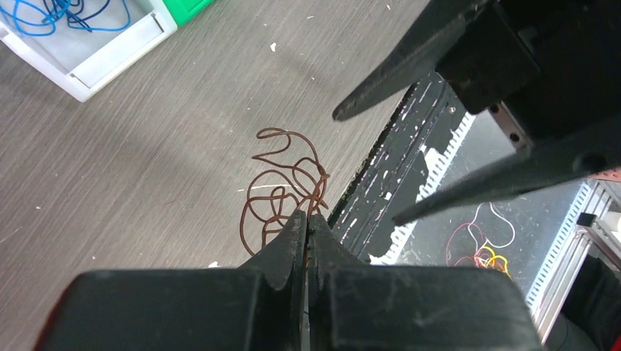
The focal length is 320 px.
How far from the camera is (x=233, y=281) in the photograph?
0.112 ft

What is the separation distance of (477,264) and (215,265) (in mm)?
448

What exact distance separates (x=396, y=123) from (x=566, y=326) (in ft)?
2.229

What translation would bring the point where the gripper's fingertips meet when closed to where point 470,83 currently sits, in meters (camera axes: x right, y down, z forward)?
(0.092, -0.070, 0.026)

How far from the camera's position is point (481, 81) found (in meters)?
0.169

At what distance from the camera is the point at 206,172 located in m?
0.377

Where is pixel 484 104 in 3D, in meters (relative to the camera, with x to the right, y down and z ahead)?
(0.097, -0.040, 0.175)

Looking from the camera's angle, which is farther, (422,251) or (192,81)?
(422,251)

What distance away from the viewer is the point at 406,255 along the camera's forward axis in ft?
1.647

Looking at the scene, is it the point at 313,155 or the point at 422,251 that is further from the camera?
the point at 422,251

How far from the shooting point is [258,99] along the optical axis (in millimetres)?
392

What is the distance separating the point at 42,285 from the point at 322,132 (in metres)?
0.358

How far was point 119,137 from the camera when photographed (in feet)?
1.112

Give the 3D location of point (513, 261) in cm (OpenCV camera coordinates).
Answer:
(39.0, 16.1, 60.1)

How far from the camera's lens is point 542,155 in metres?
0.125

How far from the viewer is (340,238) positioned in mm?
456

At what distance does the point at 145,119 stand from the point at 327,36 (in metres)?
0.249

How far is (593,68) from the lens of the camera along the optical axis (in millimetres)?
123

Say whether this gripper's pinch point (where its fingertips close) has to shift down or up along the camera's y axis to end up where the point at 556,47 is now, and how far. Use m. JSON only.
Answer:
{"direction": "up", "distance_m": 0.072}

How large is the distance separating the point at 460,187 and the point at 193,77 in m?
0.321

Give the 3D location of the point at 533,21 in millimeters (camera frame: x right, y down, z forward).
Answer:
(102, -71, 143)

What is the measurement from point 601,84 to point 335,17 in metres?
0.354

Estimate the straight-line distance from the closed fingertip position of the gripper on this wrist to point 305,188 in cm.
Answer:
27.9

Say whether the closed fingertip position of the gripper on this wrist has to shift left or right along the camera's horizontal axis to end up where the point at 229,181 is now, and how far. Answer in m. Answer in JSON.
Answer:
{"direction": "left", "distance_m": 0.096}

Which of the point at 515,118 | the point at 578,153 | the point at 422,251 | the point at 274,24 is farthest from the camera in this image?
the point at 422,251

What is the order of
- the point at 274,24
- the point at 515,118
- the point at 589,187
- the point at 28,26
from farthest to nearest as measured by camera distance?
the point at 589,187, the point at 274,24, the point at 28,26, the point at 515,118

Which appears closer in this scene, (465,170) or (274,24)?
(274,24)
